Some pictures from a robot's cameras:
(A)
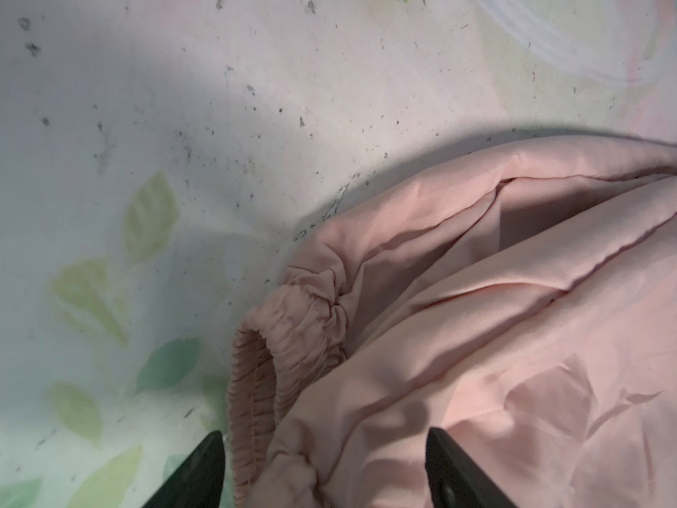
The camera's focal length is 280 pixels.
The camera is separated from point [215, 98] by 0.110 m.
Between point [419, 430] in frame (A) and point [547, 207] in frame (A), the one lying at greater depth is point [547, 207] in frame (A).
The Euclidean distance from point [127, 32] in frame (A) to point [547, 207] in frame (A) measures 0.218 m.
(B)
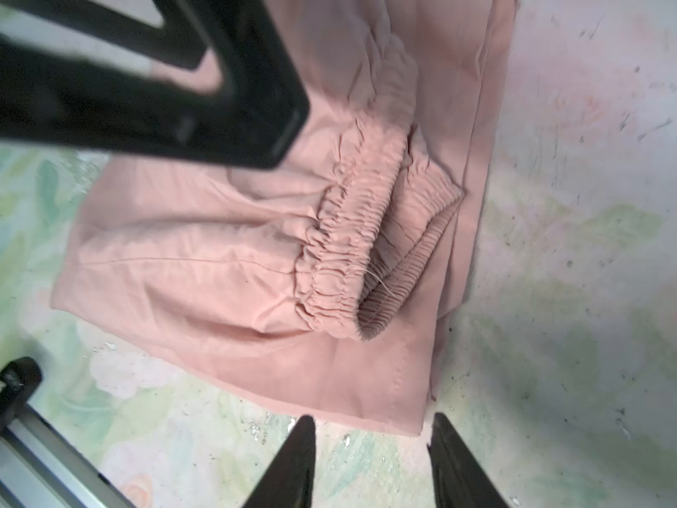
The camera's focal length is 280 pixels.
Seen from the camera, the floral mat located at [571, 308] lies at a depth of 0.172 m.
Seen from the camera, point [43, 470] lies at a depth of 0.240 m.
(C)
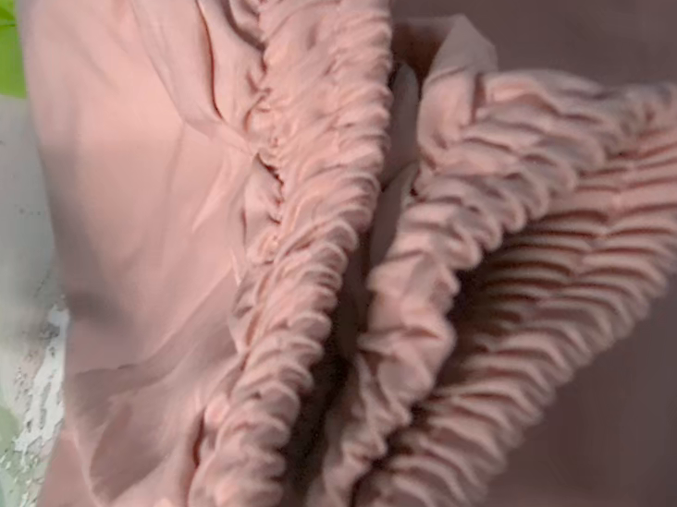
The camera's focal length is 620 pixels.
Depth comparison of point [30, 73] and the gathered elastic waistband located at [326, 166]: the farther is point [30, 73].
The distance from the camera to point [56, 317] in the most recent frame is 0.322 m.
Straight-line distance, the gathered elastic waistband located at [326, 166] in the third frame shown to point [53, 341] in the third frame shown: 0.266 m.
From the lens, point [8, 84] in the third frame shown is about 0.388 m away.
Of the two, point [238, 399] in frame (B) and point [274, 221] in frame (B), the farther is point [238, 399] in frame (B).
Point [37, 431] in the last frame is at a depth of 0.318 m.
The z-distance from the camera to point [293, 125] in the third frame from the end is 0.124 m.
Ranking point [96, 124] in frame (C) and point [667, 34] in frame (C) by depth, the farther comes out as point [96, 124] in frame (C).
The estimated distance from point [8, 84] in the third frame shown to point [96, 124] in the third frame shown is 0.202 m.
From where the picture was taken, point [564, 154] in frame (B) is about 0.191 m away.
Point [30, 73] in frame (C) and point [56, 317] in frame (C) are 0.126 m apart.
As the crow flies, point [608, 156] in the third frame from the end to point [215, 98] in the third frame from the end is 0.237 m.
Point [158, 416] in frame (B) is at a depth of 0.227 m.
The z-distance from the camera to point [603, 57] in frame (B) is 0.198 m.
